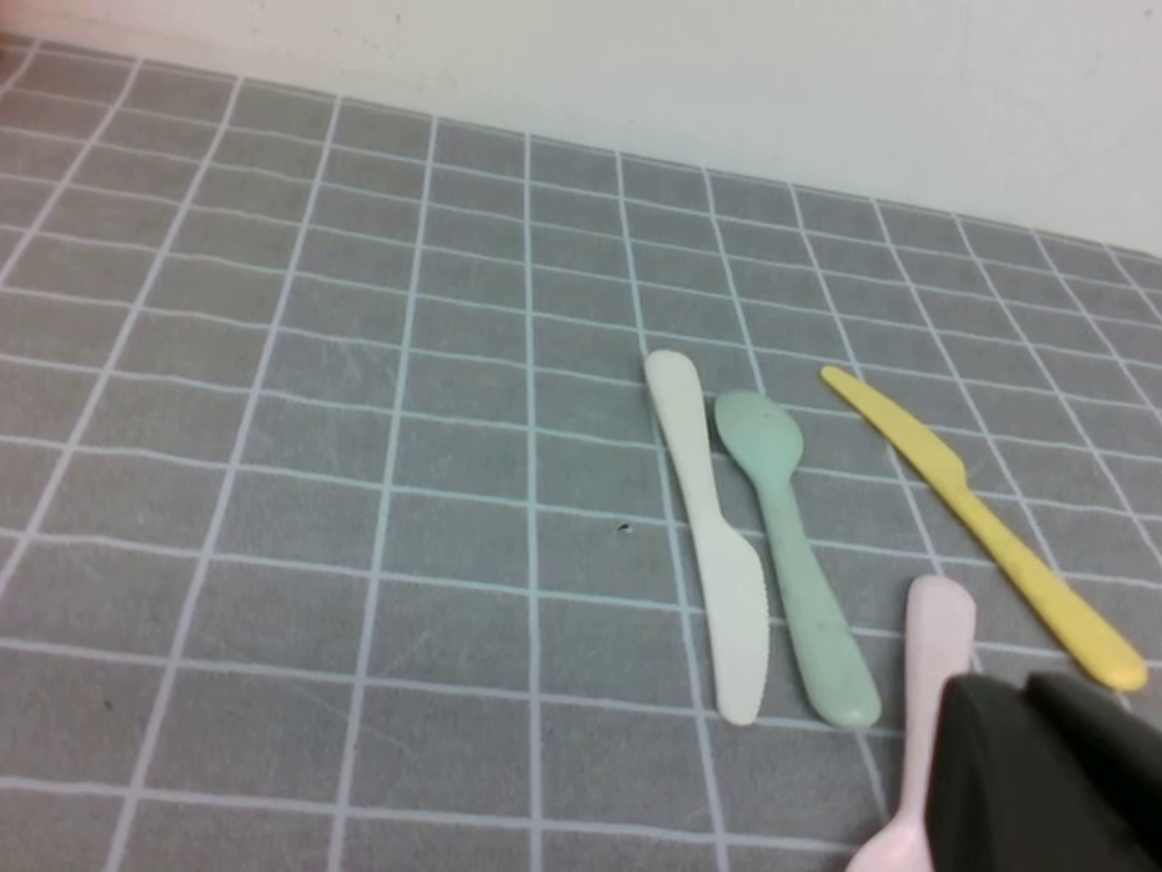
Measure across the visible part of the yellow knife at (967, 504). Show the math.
Physical span ~ 17.9 cm
Endpoints: (843, 369), (1136, 689)
Span in pixels = sqrt((1136 - 843)**2 + (689 - 369)**2) = 434 px
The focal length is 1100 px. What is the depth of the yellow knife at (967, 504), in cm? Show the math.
Distance from the camera = focal length * physical span / span in pixels = 1100 * 17.9 / 434 = 45.4 cm
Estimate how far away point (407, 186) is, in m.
0.526
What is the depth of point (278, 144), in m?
0.526
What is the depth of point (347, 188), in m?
0.512
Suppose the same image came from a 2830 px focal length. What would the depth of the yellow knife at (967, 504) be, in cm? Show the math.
Distance from the camera = focal length * physical span / span in pixels = 2830 * 17.9 / 434 = 116.7 cm
